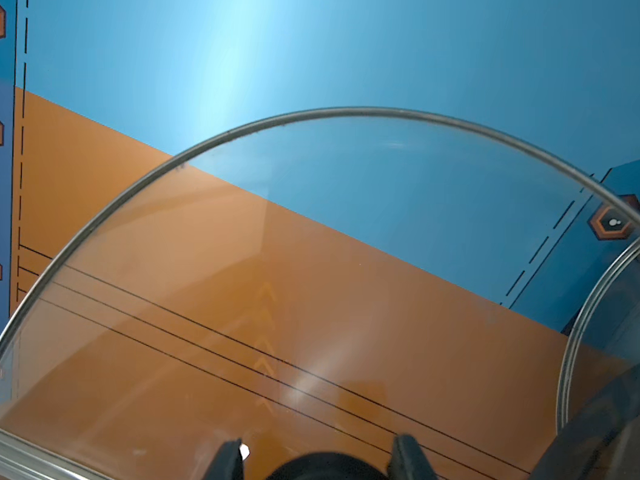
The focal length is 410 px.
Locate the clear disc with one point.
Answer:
(316, 284)

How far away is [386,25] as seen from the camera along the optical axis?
1.220ft

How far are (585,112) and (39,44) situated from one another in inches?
21.84

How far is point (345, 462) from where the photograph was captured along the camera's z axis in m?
0.084

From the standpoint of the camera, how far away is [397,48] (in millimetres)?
378

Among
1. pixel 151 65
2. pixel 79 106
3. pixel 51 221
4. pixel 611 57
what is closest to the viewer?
pixel 611 57

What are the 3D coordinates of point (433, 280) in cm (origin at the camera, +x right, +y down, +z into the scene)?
(13.1, 4.2, 47.3)

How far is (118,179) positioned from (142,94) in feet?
0.342

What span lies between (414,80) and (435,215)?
0.135 meters

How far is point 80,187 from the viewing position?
49.5 cm

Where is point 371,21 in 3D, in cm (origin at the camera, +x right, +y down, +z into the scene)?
(4.8, -18.8, 37.2)

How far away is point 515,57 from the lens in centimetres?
36.5

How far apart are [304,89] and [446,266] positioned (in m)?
0.239

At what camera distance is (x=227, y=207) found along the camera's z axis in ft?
1.548

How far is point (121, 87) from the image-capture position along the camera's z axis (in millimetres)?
435

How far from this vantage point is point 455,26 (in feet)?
1.190

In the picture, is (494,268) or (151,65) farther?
(494,268)

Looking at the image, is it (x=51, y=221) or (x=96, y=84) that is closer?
(x=96, y=84)
